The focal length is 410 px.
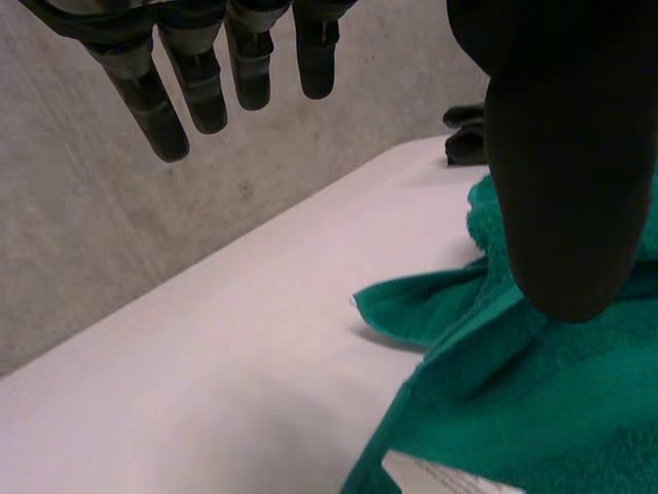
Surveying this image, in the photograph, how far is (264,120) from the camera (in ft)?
2.467

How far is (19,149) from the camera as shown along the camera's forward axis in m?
0.523

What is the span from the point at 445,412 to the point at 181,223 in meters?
0.554

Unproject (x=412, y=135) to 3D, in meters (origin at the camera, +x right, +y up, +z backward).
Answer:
(0.211, 0.294, -1.030)

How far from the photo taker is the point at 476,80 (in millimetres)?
1204

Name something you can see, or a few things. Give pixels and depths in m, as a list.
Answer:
- green towel (514, 391): 0.223 m
- white label (442, 479): 0.196 m

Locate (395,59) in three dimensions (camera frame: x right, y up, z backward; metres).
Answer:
(0.158, 0.462, -0.970)

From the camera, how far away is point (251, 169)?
74.2 centimetres

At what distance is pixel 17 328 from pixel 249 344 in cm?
37.9

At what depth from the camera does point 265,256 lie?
583 mm

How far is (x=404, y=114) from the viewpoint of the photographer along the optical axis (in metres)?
1.003

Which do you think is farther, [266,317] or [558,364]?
[266,317]

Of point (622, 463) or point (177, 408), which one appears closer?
point (622, 463)

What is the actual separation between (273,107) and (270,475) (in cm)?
66.9

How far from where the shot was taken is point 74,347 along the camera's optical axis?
0.536 meters

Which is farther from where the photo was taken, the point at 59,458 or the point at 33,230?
the point at 33,230

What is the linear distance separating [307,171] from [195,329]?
0.465 metres

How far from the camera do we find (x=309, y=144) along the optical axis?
824mm
